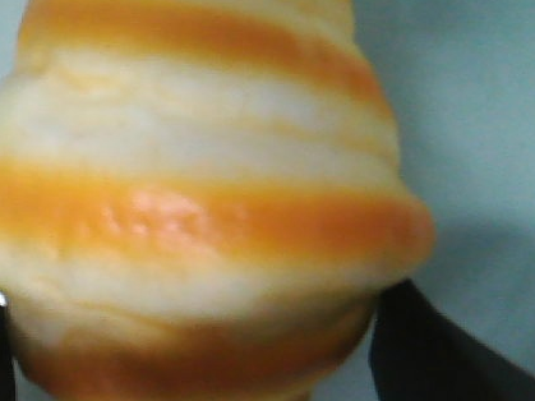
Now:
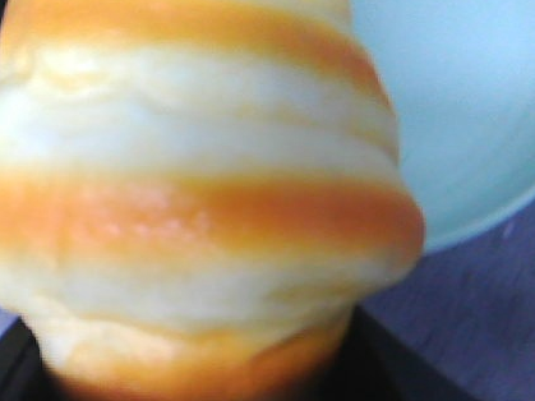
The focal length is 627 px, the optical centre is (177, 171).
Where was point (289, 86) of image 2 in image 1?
moved
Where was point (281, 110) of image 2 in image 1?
moved
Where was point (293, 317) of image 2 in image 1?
moved
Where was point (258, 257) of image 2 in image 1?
moved
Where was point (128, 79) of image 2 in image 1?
moved
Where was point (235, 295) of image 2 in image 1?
moved
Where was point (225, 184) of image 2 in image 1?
moved
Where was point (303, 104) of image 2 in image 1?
moved
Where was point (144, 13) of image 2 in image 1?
moved
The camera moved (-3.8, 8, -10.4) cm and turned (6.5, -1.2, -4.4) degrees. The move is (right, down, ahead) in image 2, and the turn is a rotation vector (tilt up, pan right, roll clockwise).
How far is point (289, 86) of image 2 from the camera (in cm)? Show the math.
Same point in image 1: it moved, so can't triangulate
Depth by eye ≈ 7.5 cm
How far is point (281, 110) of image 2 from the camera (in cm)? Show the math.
Same point in image 1: it moved, so can't triangulate
Depth by eye ≈ 7.4 cm
